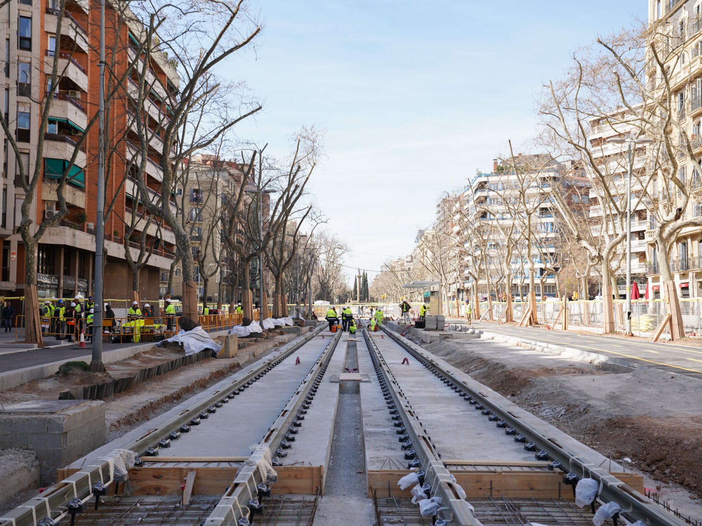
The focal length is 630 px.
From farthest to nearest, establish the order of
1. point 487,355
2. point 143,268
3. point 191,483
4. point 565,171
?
1. point 143,268
2. point 565,171
3. point 487,355
4. point 191,483

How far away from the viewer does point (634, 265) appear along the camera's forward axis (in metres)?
76.5

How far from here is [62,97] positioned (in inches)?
1571

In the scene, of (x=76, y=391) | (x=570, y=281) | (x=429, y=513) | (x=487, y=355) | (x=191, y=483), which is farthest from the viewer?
(x=570, y=281)

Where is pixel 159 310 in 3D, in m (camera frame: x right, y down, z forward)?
(-12.17, 3.03, 40.03)

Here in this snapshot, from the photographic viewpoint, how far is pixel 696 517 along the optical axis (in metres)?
5.56

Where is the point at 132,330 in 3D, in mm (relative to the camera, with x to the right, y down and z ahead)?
(-8715, 2716, 25148)

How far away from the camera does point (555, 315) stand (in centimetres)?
4458

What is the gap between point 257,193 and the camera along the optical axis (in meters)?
40.4

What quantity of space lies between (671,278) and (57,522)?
2629 centimetres

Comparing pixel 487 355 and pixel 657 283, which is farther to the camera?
pixel 657 283

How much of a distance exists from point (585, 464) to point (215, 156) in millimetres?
39077

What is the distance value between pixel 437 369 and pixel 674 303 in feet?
44.8

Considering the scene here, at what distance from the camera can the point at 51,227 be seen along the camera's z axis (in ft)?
129

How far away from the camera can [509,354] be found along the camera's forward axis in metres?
20.9

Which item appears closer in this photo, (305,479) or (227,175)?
(305,479)

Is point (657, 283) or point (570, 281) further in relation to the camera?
point (570, 281)

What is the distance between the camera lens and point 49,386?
488 inches

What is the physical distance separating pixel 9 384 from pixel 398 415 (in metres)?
7.64

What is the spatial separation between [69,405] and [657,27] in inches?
944

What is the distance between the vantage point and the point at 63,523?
16.9ft

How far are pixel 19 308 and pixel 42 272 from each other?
6.25 metres

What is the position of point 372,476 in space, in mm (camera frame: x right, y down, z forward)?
(207, 2075, 6096)
